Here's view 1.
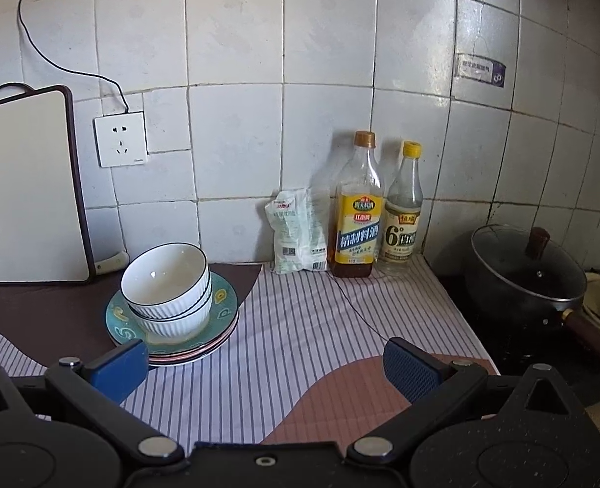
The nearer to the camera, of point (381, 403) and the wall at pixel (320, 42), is point (381, 403).
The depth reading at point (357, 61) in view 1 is twenty-one inches.
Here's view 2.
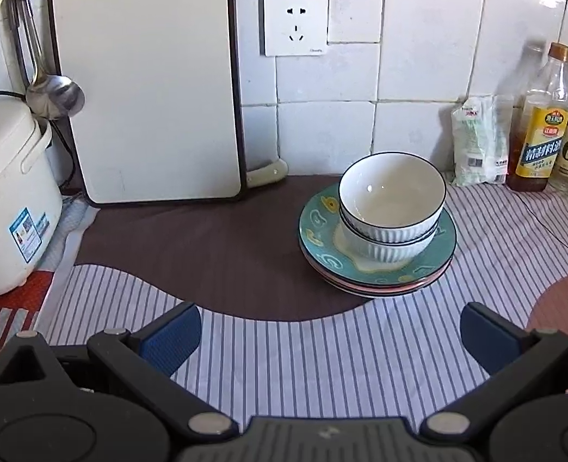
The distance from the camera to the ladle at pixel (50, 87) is nineteen inches.
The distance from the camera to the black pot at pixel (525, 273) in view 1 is twenty-one inches.
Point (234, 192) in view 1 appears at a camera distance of twenty-five inches.
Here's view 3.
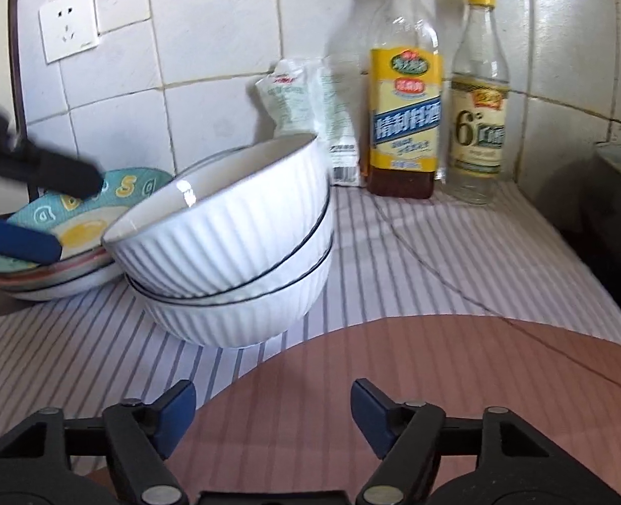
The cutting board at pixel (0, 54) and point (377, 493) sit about twenty-four inches from each other.
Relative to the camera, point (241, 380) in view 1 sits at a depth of eighteen inches.
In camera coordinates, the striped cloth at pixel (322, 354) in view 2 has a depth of seventeen inches.
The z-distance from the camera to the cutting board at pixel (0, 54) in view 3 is thirteen inches.
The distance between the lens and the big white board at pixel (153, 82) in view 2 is twenty-one inches.
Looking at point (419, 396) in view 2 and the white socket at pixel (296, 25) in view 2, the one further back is the white socket at pixel (296, 25) in view 2.
